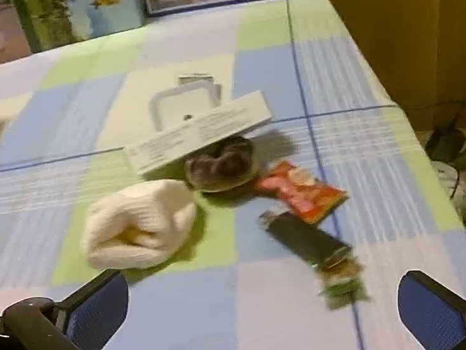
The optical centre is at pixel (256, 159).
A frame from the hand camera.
Q: What is the 3D position of the white rolled sock relative to the camera, given as x, y, z in cm with axes x right, y down, z forward?
A: [-8.7, 4.5, 32.6]
Q: With axes x right, y down, z forward, give the vector in cm that goes from the camera to the dark bar wrapper.
A: [3.1, 5.3, 31.8]
Q: Identify the red packet and give its position relative to the camera as x, y, z in cm, using the axes x right, y down, z forward.
A: [3.1, 2.6, 36.2]
Q: Determine the vector, in cm, from the camera's origin to the dark scrunchie, with components along x right, y down, z forward.
A: [-3.0, 0.0, 37.5]
